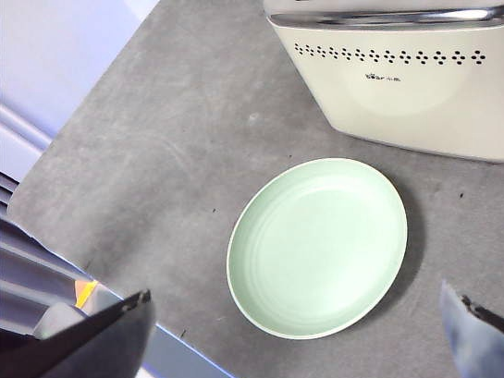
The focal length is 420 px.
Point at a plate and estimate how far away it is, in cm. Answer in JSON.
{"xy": [317, 244], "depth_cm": 43.8}
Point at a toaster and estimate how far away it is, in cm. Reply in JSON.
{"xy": [475, 79], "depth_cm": 30.5}
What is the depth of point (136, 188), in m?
0.635
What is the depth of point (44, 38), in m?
1.314
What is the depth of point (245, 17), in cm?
72.5
